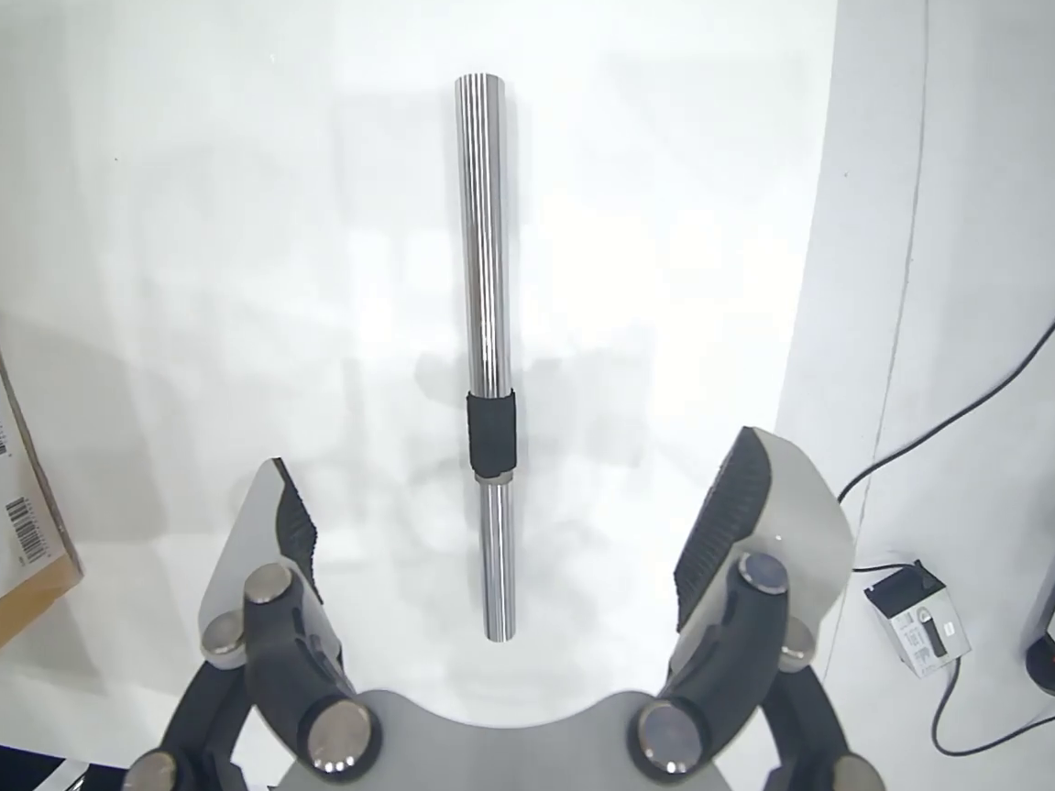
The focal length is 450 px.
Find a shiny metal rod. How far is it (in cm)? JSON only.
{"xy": [489, 298], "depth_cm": 16.6}
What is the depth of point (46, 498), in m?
0.21
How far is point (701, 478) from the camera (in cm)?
20.0
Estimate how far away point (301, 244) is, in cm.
16.8
